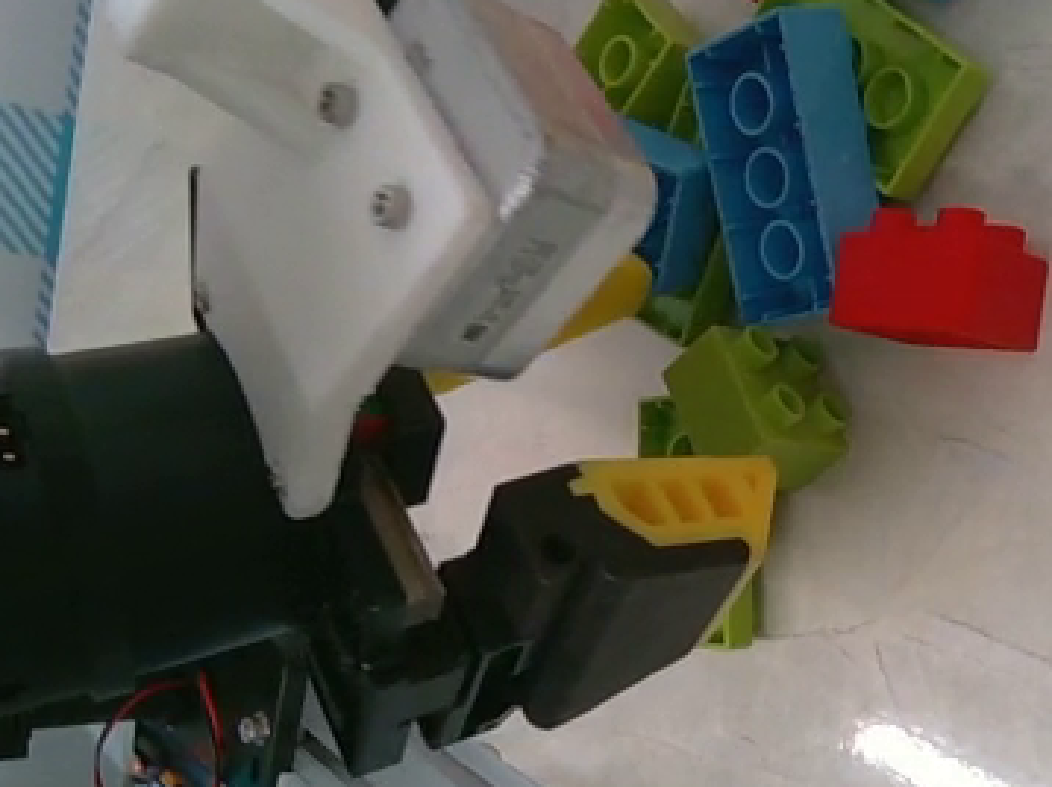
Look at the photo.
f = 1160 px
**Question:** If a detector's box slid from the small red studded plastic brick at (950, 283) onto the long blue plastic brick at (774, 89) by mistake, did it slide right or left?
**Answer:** Left.

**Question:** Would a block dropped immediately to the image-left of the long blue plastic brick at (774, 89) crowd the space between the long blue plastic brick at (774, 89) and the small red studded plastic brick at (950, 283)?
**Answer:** No.

